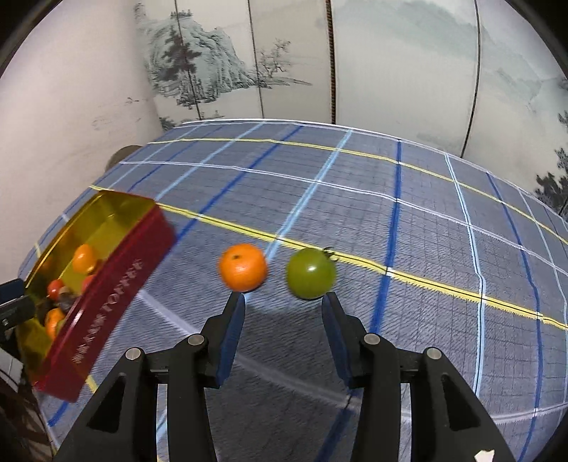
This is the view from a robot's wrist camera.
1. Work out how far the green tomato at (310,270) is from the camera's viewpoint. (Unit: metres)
about 0.143 metres
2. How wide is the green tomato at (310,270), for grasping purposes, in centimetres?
about 3.4 centimetres
